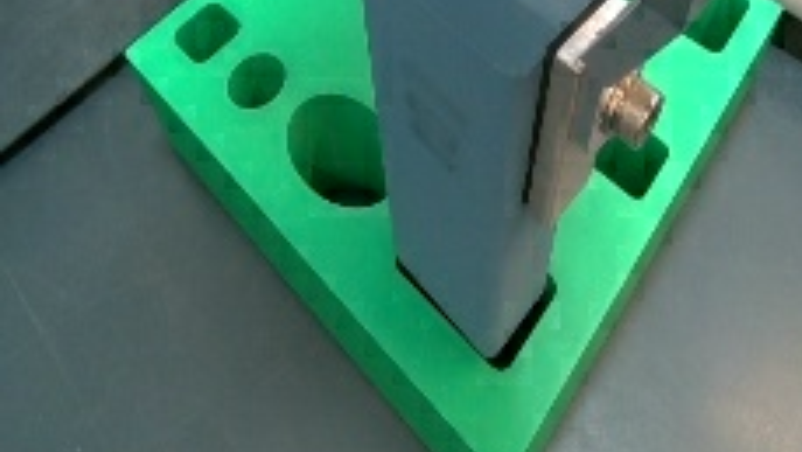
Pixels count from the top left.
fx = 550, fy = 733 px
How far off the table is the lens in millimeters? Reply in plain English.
The camera is 222 millimetres above the table.

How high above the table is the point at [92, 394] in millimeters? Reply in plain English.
Measured up from the table, the point at [92, 394] is at 0 millimetres.

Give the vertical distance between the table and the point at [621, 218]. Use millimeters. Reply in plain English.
Relative to the table, the height of the point at [621, 218] is 49 millimetres.

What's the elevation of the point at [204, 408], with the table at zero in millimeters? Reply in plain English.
The point at [204, 408] is 0 millimetres above the table.

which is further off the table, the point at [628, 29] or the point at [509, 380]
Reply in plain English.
The one that's higher is the point at [628, 29].

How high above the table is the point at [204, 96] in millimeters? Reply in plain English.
The point at [204, 96] is 50 millimetres above the table.

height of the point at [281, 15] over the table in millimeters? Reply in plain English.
Measured up from the table, the point at [281, 15] is at 50 millimetres.

